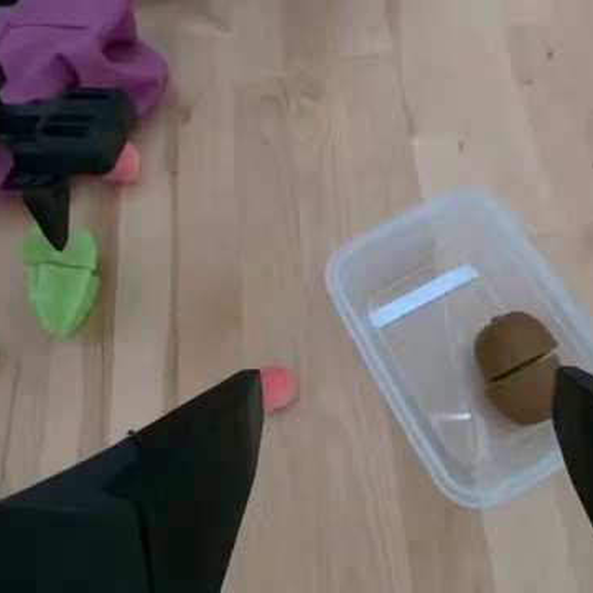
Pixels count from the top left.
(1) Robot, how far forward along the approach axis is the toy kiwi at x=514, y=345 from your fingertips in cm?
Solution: 18.5
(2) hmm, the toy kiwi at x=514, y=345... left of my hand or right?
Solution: right
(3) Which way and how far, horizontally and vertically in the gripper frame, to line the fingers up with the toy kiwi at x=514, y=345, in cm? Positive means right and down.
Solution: (8.2, 7.8)
